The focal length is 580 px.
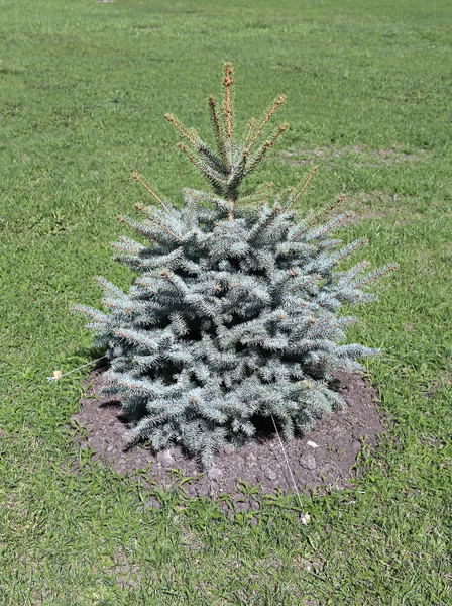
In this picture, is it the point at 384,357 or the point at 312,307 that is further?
the point at 384,357

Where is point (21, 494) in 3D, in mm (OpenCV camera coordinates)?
(-1061, 993, 3000)

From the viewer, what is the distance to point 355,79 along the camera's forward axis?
11.8 metres

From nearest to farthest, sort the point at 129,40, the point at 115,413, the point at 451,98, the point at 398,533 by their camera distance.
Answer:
the point at 398,533 → the point at 115,413 → the point at 451,98 → the point at 129,40

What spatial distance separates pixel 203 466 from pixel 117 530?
1.73 ft

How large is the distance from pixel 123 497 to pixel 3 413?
3.49 feet

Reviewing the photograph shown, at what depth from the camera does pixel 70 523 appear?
2.85 meters

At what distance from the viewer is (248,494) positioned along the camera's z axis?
2.92m

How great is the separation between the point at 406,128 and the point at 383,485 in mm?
7019

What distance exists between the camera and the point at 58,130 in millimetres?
8664

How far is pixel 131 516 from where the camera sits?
287cm

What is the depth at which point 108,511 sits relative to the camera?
2898 mm

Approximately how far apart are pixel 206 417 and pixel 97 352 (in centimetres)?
130

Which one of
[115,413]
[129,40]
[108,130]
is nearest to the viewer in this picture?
[115,413]

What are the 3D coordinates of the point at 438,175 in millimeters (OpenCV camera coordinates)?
(2622, -1576, 7133)

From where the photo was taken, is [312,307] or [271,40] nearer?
[312,307]

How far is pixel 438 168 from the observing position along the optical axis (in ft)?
24.0

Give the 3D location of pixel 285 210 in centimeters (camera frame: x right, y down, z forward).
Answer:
(32, -50, 314)

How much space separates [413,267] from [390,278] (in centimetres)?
30

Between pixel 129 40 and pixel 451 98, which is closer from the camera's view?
pixel 451 98

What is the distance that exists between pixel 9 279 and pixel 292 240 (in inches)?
115

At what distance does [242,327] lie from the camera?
2898 millimetres

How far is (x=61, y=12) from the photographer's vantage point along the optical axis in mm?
18750
